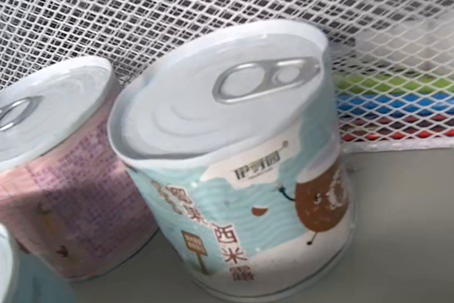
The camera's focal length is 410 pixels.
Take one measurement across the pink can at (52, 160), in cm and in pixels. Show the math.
Actual size ≈ 9.3 cm
Edges: (10, 85), (113, 268)
Apparent size = √((113 − 10)² + (268 − 85)²) = 210 px
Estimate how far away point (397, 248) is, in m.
0.14
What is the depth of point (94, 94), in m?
0.16
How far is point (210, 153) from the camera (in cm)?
10.7
